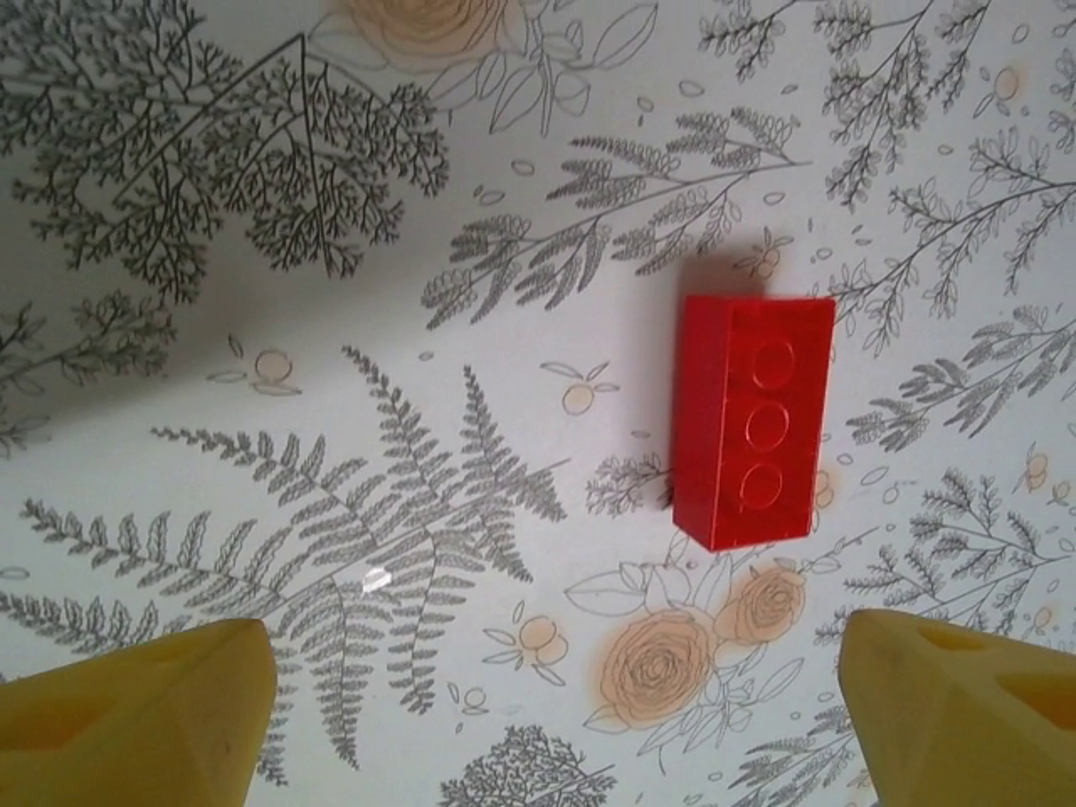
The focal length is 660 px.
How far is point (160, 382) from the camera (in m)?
0.137
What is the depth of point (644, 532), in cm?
18.6
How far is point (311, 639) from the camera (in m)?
0.161
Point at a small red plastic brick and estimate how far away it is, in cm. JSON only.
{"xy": [752, 370], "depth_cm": 16.0}
